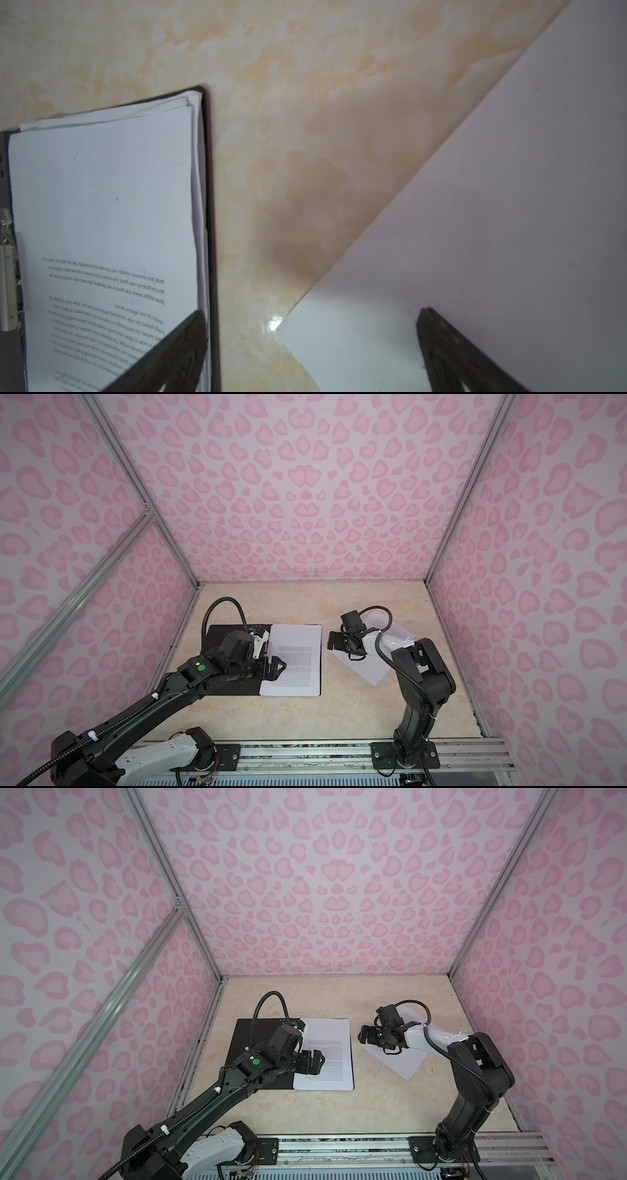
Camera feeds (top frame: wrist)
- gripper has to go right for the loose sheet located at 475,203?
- Yes.
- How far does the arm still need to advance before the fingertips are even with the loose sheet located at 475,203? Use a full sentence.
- The forward distance from the fingertips along the tool axis to the loose sheet located at 475,203 is 0.017 m.
